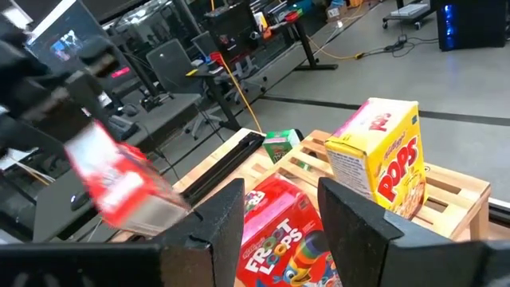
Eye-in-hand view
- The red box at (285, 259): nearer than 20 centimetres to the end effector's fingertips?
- yep
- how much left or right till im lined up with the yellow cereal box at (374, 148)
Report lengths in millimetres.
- For the yellow cereal box at (374, 148): 74 millimetres to the right.
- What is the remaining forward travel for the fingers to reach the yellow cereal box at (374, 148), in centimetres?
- 8.0 centimetres from the fingertips.
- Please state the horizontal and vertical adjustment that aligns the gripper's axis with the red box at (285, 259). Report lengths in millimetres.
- In the tool frame, pointing the fingers straight at the red box at (285, 259) calls for a shift of 9 millimetres to the right and 93 millimetres down.
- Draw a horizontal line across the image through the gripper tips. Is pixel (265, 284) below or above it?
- In the image, pixel (265, 284) is below the gripper tips.
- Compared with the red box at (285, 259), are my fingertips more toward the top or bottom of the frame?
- The fingertips are nearer the top of the frame than the red box at (285, 259).
